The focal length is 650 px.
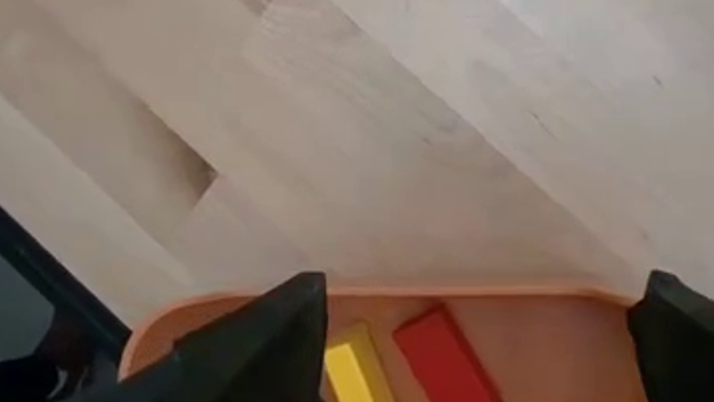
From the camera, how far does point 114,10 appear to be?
12.31 inches

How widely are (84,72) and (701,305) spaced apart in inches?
11.96

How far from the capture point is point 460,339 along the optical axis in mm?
283

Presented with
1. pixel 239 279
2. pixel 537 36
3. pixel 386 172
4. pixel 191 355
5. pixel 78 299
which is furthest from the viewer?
pixel 78 299

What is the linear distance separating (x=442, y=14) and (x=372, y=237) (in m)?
0.10

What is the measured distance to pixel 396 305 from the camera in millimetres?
294

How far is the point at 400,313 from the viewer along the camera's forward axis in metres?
0.29

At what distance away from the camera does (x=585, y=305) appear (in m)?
0.27

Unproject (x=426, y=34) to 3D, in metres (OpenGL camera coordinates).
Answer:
(0.031, 0.072, -0.278)

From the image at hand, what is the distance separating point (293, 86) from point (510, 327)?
0.478 ft

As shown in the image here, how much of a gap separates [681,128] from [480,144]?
85 mm

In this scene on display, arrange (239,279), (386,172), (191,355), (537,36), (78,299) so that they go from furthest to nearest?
(78,299), (239,279), (386,172), (537,36), (191,355)

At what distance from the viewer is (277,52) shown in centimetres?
29.5

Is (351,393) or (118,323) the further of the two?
(118,323)

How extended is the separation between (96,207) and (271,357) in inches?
11.00

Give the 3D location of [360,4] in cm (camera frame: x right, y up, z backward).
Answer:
(0.2, 8.6, -28.3)

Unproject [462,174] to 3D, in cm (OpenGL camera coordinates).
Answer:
(4.7, 1.2, -28.2)

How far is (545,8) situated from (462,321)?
0.14 meters

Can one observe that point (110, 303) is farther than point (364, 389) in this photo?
Yes

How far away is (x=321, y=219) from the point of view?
30.1 cm

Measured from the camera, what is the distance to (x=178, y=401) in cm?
6.4

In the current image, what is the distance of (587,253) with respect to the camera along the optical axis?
273 mm

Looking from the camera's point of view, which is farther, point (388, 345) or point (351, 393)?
point (388, 345)
